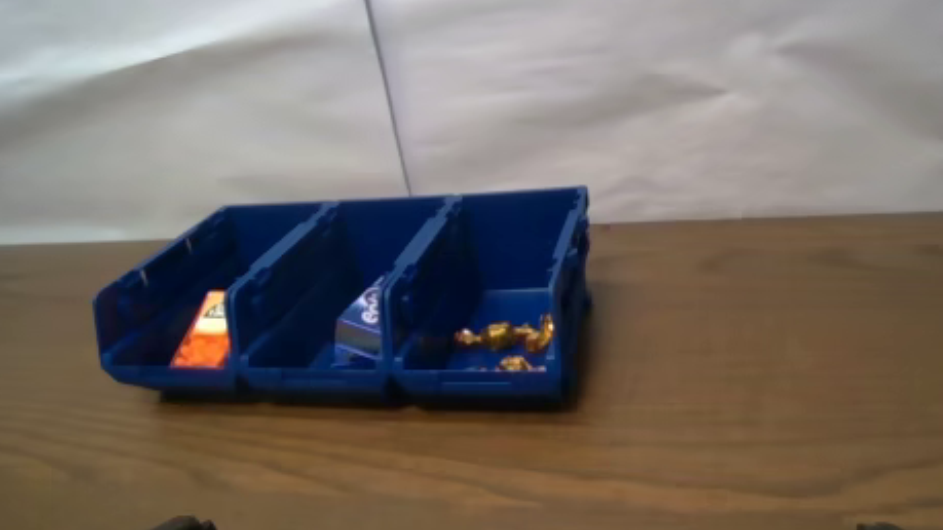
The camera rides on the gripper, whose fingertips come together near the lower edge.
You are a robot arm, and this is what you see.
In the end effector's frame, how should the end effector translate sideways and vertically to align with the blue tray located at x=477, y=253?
Move 55 mm to the left and 122 mm down.

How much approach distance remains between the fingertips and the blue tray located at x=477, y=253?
Still 392 mm.

